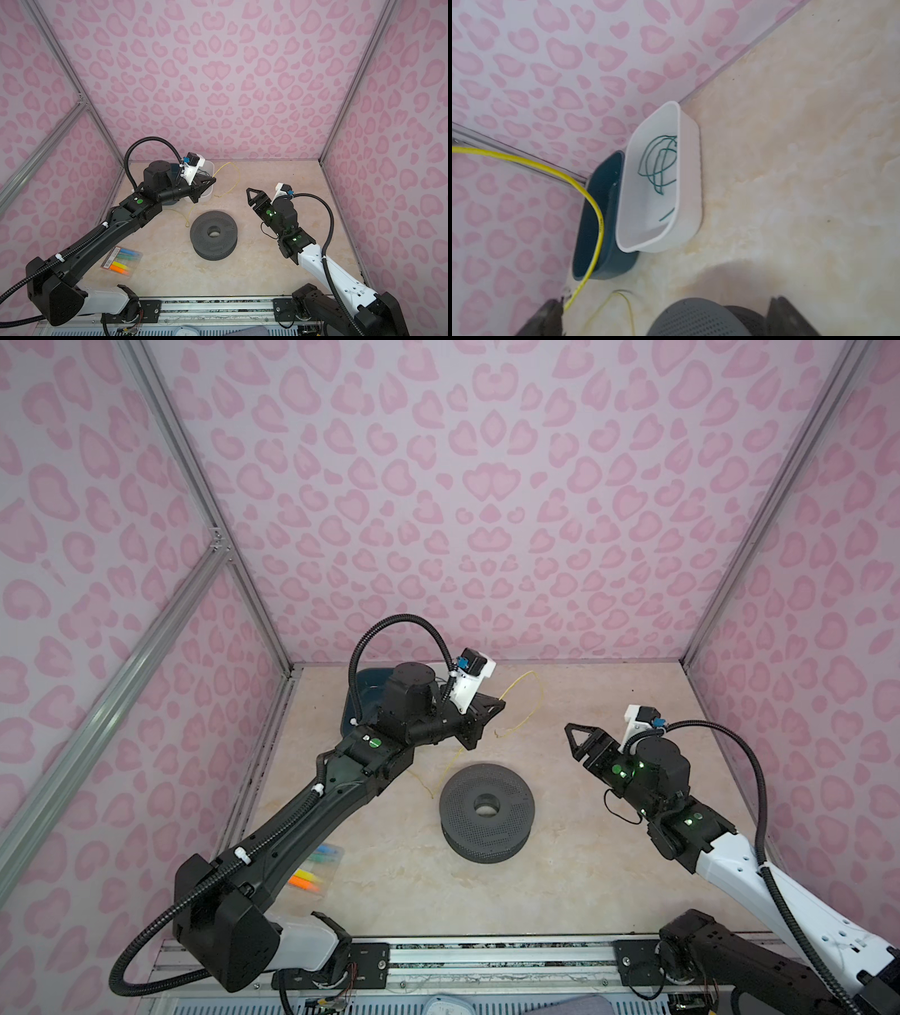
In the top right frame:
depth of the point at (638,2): 47.2 centimeters.
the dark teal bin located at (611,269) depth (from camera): 50.3 centimeters.
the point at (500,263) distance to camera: 72.6 centimeters.
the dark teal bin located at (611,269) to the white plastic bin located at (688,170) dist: 22.0 centimeters.
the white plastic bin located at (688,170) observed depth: 44.0 centimeters.
